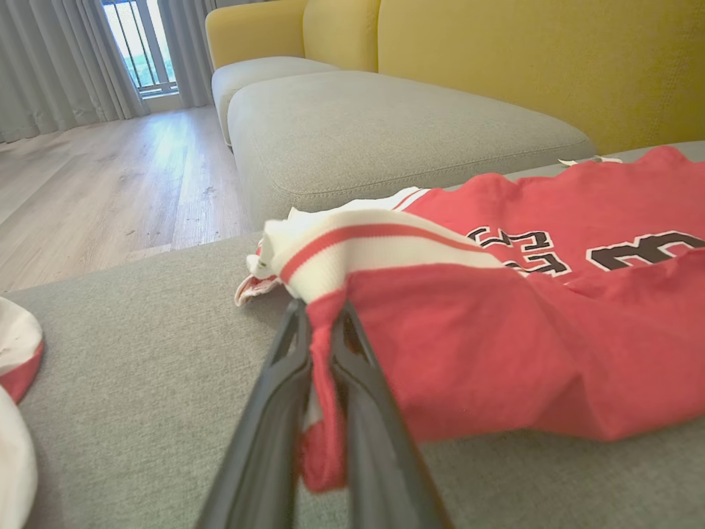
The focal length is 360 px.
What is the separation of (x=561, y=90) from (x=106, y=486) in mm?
862

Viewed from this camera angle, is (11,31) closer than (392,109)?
No

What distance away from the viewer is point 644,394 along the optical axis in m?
0.139

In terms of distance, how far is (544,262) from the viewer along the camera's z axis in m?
0.220

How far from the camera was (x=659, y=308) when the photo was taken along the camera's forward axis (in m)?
0.181

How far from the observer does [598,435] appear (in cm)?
12.9

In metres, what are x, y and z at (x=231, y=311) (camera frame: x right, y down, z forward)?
(-0.072, 0.028, 0.209)

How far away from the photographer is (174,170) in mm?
1655

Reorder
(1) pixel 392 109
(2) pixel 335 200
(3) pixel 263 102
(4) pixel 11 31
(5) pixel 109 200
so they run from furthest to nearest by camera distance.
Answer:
(4) pixel 11 31 > (5) pixel 109 200 > (3) pixel 263 102 > (1) pixel 392 109 > (2) pixel 335 200

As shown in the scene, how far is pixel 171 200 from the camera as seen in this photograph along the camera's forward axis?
134.9 centimetres

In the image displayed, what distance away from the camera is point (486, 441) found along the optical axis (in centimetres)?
13.7

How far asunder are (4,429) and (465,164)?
553 mm

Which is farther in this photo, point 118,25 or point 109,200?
point 118,25

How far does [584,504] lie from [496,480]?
0.090 ft

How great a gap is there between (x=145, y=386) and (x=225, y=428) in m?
0.053

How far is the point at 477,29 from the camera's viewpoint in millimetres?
886

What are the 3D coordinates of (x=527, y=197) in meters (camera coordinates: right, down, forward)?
(0.141, -0.054, 0.305)

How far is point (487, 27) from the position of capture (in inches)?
33.77

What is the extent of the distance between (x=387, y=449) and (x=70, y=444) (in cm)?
15.7

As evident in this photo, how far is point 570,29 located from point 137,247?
117.6cm

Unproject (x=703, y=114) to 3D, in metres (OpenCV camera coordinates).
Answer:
(0.542, -0.232, 0.581)

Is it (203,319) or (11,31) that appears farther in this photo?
(11,31)

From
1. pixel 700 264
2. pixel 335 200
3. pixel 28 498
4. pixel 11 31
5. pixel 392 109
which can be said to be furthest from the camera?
pixel 11 31
